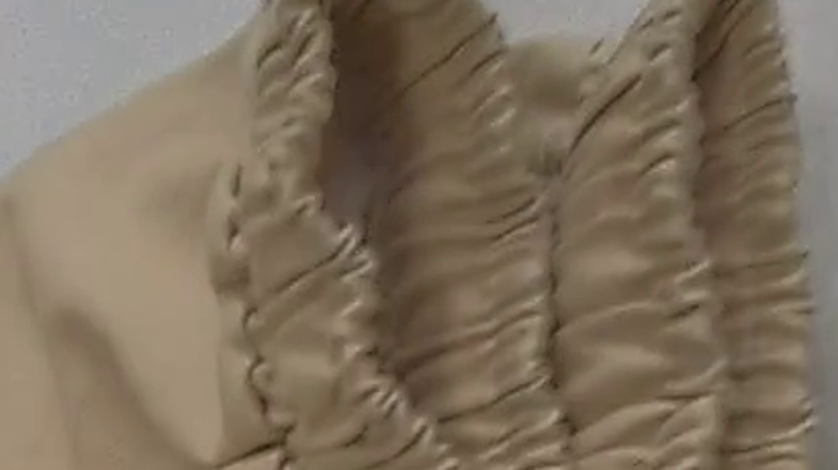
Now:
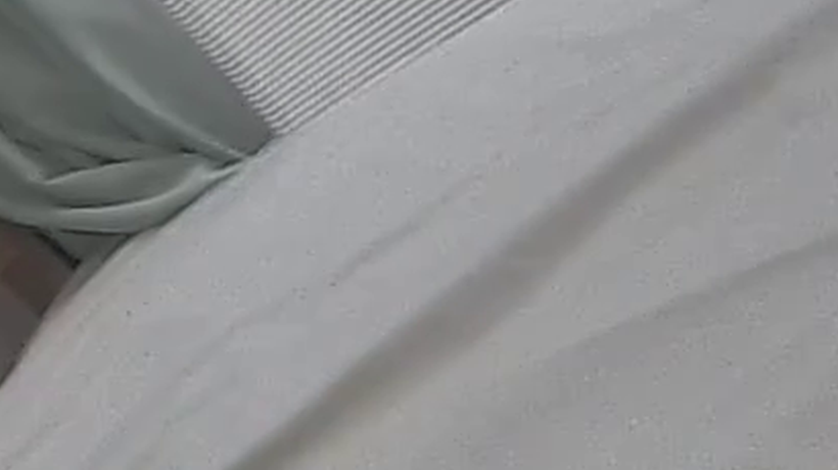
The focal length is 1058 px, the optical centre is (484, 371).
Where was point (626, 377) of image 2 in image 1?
out of view
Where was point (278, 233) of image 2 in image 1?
out of view
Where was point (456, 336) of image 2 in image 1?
out of view
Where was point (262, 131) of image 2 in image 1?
out of view
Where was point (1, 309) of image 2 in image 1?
out of view
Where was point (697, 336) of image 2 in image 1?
out of view
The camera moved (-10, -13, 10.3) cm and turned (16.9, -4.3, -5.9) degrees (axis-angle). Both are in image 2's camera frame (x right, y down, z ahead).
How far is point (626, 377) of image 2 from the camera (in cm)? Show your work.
Match in image 1: out of view, so can't triangulate
Depth ≈ 38.7 cm
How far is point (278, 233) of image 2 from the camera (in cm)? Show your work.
Match in image 1: out of view, so can't triangulate
Depth ≈ 85.6 cm
